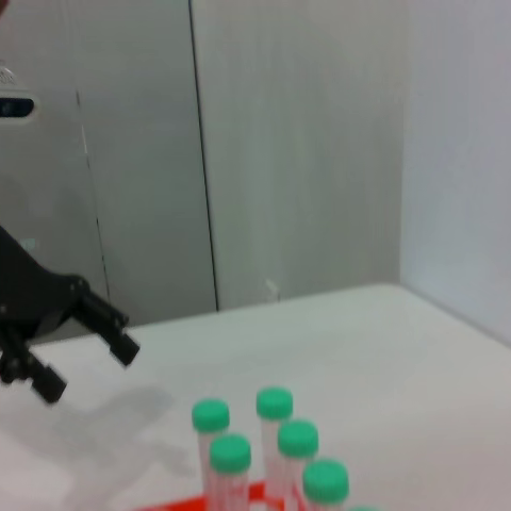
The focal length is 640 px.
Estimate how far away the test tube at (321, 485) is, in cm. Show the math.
Physical span ≈ 2.0 cm
Opposite edges: (303, 485), (348, 485)
Apparent span = 348 - 303 = 45 px
Depth = focal length · physical span / apparent span = 640 · 2.0 / 45 = 28.4 cm
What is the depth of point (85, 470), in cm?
50.0
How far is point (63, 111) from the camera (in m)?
1.678
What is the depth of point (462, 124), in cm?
66.8
